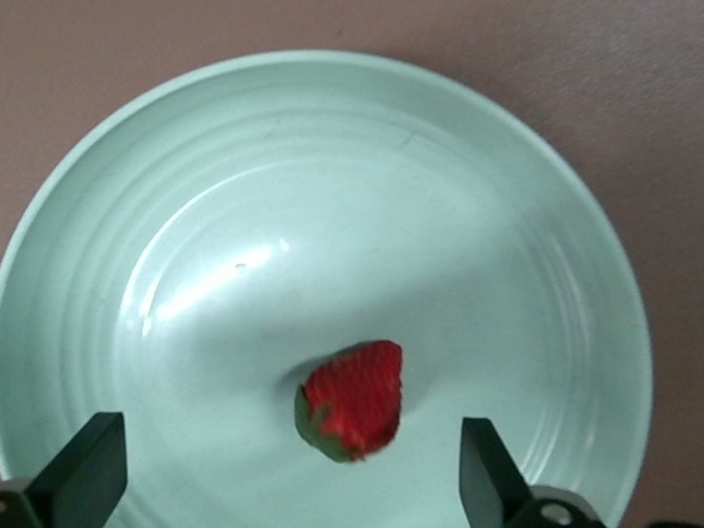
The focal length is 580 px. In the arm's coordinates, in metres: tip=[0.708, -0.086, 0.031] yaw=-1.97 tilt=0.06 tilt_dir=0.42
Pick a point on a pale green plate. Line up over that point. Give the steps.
Pale green plate: at (297, 169)
Spot straight below the gripper: (297, 441)
Offset right in the image ≈ 0.000 m
Offset up in the image ≈ 0.082 m
Image right, in the arm's axes = (cos(yaw), sin(yaw)) = (cos(-1.97), sin(-1.97)) = (-0.389, -0.921)
Image up, in the arm's axes = (-sin(yaw), cos(yaw)) = (0.921, -0.389)
Move = offset right * image right + offset up * image up = 0.000 * (-0.389, -0.921) + 0.082 * (0.921, -0.389) = (0.076, -0.032) m
Target = tip + move = (0.708, -0.086) + (0.076, -0.032) = (0.784, -0.118) m
Distance to move = sqrt(0.076^2 + (-0.032)^2) = 0.082 m
Already lined up (within 0.02 m)? 0.082 >= 0.02, so no
